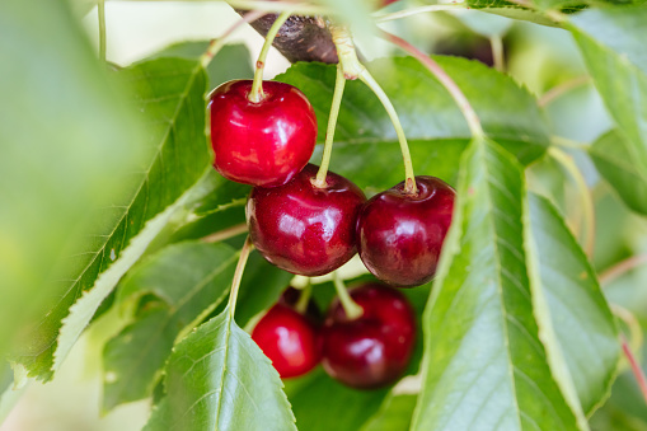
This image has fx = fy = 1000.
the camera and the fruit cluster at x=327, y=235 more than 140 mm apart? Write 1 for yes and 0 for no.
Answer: 1
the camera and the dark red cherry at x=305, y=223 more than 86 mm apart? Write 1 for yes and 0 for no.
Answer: 1
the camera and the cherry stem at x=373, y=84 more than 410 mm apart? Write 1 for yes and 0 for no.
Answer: 0
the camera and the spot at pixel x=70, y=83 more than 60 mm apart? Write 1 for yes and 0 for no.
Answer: 1
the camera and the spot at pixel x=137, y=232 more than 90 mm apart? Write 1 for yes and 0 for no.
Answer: 1
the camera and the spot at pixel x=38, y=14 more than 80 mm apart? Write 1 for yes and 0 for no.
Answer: 1
